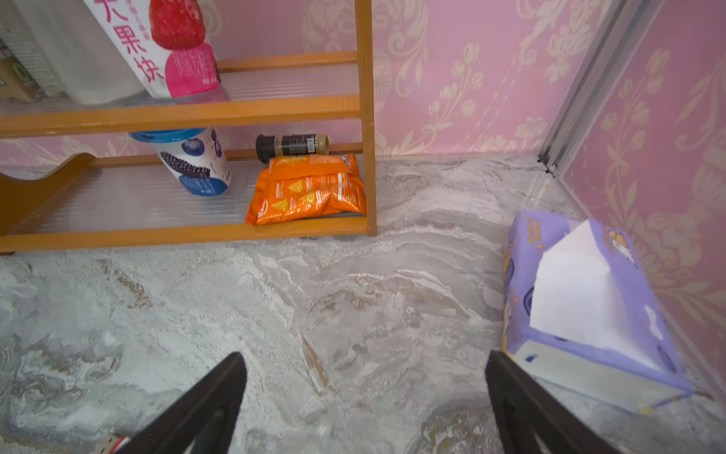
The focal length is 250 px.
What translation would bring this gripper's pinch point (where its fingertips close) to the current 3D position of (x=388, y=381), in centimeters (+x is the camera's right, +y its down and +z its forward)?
(2.1, 7.5, 12.1)

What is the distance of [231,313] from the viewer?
0.26 meters

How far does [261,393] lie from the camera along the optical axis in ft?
0.70

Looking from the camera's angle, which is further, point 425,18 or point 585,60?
point 585,60

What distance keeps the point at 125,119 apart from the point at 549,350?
37.1 cm

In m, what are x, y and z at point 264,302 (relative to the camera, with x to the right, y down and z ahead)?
(-0.104, 0.079, 0.270)

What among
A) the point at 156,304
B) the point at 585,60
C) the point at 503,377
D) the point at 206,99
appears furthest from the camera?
the point at 585,60

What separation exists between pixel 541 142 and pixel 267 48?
0.47 m

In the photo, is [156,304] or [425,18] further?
[425,18]

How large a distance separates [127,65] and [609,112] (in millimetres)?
576

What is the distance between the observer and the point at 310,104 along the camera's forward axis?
0.689ft

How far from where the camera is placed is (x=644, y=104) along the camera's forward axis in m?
0.31

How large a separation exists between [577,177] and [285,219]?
1.510ft

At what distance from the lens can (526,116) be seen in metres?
0.42

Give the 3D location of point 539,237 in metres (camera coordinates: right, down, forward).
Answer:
(0.163, 0.013, 0.236)

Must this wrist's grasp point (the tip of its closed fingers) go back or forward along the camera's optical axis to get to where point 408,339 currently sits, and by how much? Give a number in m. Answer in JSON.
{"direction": "forward", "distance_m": 0.143}

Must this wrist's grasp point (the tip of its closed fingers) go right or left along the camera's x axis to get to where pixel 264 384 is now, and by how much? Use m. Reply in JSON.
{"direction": "left", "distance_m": 0.086}

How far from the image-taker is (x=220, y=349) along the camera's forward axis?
0.788 feet

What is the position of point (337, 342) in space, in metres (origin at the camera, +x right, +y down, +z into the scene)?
(-0.024, 0.105, 0.239)

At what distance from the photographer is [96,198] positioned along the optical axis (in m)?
0.40

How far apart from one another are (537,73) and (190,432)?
1.646 feet

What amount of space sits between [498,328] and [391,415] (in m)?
0.12

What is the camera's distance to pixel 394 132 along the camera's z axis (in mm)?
432

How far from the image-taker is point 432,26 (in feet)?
1.11

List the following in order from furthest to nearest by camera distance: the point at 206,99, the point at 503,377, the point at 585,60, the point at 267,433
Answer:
the point at 585,60 > the point at 206,99 > the point at 267,433 > the point at 503,377

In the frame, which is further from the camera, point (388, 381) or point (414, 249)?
point (414, 249)

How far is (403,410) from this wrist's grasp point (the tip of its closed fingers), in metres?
0.14
